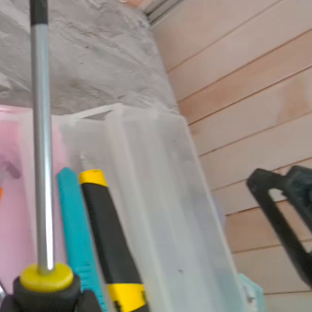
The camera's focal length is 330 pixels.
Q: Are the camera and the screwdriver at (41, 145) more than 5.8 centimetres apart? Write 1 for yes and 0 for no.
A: 1
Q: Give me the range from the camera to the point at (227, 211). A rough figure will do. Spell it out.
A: Seventy-six centimetres.
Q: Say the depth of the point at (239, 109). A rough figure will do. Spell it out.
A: Seventy-four centimetres.
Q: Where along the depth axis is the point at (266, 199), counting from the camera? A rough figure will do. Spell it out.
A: Twenty-eight centimetres.
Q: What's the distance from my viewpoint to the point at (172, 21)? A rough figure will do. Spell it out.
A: Eighty-one centimetres.
